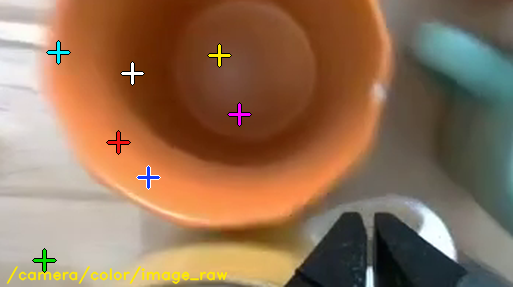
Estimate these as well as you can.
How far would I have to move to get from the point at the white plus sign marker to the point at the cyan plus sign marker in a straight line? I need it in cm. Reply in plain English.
As the crow flies, the point at the white plus sign marker to the point at the cyan plus sign marker is 3.9 centimeters.
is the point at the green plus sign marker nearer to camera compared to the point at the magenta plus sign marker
No
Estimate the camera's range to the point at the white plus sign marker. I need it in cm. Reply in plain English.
The point at the white plus sign marker sits 16.7 centimeters from the camera.
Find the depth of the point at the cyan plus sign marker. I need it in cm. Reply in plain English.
The point at the cyan plus sign marker has a depth from the camera of 12.9 centimeters.
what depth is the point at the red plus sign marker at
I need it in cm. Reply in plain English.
The z-distance from the camera to the point at the red plus sign marker is 14.3 centimeters.
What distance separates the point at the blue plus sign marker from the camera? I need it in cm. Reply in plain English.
In camera coordinates, the point at the blue plus sign marker has a depth of 14.2 centimeters.
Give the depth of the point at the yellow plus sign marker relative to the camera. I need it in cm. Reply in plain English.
The depth at the point at the yellow plus sign marker is 21.4 centimeters.
